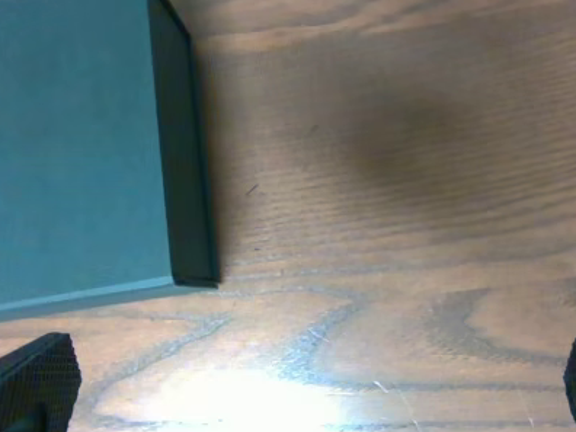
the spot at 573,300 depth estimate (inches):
10.7
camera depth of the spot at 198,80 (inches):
13.1
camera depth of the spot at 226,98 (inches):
12.9
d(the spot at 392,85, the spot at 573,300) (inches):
6.8
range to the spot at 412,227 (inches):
11.5
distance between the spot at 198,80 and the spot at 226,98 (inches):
1.0
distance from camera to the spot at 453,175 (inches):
11.6
